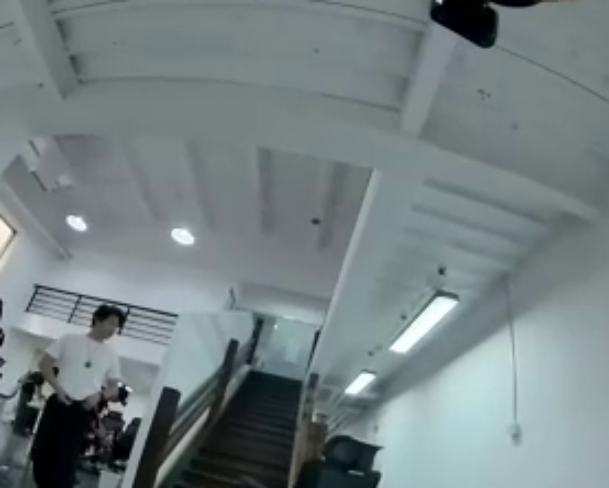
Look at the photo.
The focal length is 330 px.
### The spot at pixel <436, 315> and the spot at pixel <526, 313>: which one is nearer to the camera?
the spot at pixel <526, 313>

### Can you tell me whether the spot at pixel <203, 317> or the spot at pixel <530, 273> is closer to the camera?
the spot at pixel <530, 273>

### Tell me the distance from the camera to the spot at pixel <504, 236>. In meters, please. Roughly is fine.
2.2 m

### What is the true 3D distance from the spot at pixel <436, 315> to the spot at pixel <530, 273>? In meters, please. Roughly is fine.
0.8 m

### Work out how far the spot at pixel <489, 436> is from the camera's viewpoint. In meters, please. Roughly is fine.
2.0 m

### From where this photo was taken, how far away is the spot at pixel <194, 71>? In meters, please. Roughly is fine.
1.8 m

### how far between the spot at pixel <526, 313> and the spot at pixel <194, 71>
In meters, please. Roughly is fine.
2.6 m

